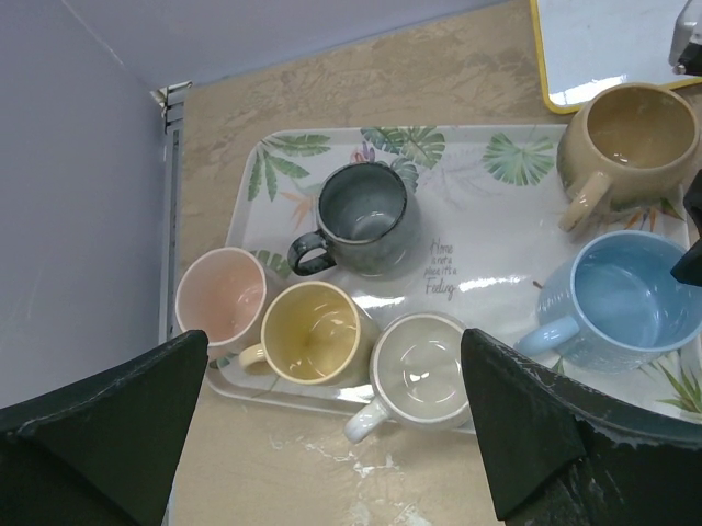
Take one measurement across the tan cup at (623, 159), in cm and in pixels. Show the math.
Actual span ≈ 9.8 cm
Edges: (600, 93), (639, 204)
Apparent span = √((639 - 600)² + (204 - 93)²) = 118 px
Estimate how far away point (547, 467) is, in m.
0.083
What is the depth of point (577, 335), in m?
0.313
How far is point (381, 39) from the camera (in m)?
0.549
